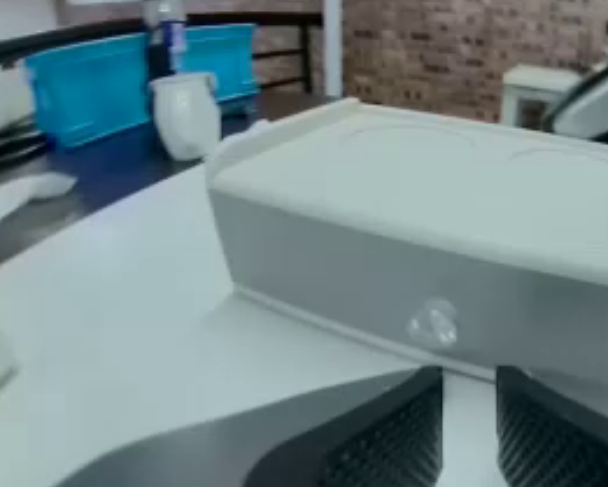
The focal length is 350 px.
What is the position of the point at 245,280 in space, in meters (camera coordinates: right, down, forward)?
(-0.032, 0.021, 0.212)

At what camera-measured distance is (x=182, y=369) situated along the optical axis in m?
0.179

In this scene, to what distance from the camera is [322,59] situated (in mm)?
1936

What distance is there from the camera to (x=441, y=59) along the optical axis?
1.522m

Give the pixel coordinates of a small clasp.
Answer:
(436,327)

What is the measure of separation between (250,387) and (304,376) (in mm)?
24

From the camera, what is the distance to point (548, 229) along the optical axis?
0.105 metres

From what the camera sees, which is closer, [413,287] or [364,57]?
[413,287]

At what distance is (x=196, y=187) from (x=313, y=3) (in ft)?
6.450

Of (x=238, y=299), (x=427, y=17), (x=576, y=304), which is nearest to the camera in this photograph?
(x=576, y=304)

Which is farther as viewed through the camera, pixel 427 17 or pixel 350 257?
pixel 427 17

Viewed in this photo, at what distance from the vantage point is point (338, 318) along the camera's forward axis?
17.8cm

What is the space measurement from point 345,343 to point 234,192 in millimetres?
89

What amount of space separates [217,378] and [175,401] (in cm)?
2.1

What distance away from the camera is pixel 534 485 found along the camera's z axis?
0.076 m

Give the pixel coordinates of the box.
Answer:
[478,217]

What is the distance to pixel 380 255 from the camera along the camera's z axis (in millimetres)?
138

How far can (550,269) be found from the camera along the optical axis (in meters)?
0.095

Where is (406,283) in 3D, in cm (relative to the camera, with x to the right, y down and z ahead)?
(3.9, 1.6, 13.7)
